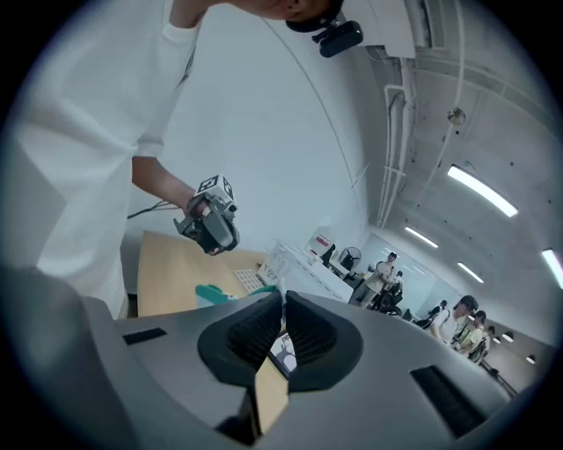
Input: From where the camera stands, is the spot at pixel (308, 196) or the spot at pixel (335, 224) closer?
Output: The spot at pixel (308, 196)
Input: Could you check which is nearer to the camera, the spot at pixel (341, 276) or the spot at pixel (217, 129)?
Output: The spot at pixel (217, 129)
Input: Tell me the distance between the spot at pixel (397, 165) and the spot at pixel (217, 129). Give it in m.
Output: Approx. 2.61 metres
